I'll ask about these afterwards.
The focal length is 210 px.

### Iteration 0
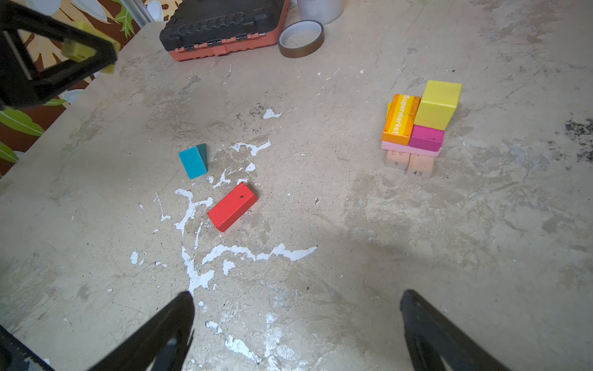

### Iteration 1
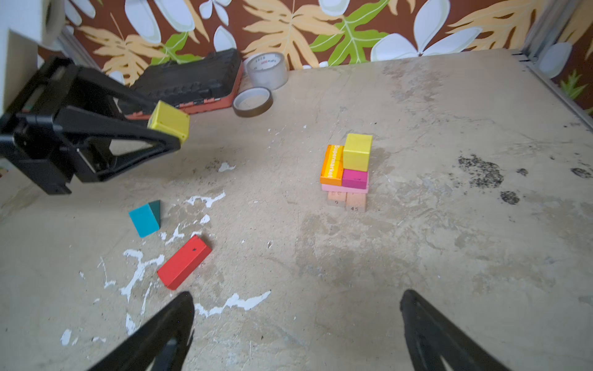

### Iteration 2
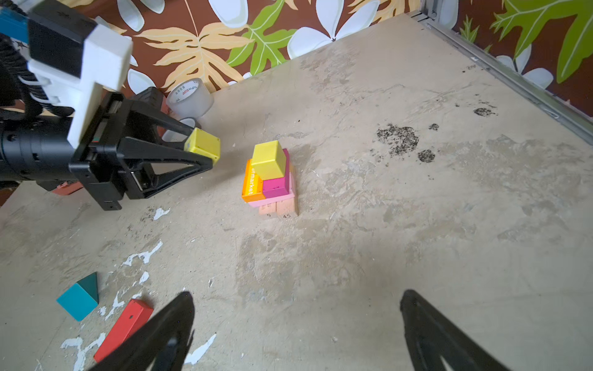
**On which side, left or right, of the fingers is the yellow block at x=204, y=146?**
Left.

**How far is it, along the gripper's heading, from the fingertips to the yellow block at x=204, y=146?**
15.7 centimeters.

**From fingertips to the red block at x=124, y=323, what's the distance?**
26.9 centimeters.

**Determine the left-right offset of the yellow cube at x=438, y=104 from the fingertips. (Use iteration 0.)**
13.4 centimeters to the right.

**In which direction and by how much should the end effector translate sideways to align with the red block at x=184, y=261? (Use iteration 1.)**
13.6 centimeters to the left.

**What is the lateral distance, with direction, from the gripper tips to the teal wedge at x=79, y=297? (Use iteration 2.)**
29.1 centimeters to the left.

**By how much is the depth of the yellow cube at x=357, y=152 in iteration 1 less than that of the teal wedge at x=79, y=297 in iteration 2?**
4.3 centimeters.

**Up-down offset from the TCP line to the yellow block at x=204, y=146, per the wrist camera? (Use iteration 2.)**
2.1 centimeters up.

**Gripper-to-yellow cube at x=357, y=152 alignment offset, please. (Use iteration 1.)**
7.3 centimeters to the right; 1.1 centimeters up.

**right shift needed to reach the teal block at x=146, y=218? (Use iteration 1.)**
No.

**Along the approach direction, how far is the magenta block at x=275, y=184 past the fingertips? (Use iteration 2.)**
15.7 centimeters.

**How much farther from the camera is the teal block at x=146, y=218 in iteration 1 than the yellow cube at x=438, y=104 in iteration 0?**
11.7 centimeters.

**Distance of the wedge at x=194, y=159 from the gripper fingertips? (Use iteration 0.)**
27.9 centimeters.

